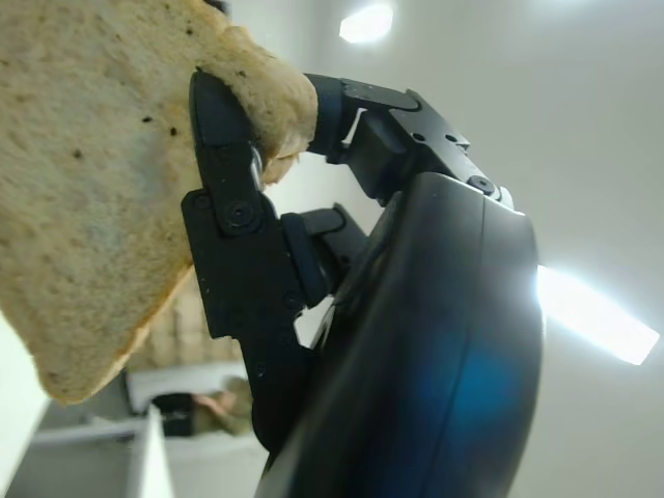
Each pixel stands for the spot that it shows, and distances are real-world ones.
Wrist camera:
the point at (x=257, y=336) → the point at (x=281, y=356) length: 0.7 centimeters
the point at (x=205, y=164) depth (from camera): 7.8 centimeters
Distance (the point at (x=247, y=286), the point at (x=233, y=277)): 0.4 centimeters
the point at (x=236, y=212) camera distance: 7.6 centimeters
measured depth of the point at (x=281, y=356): 7.0 centimeters
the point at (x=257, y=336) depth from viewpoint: 7.1 centimeters
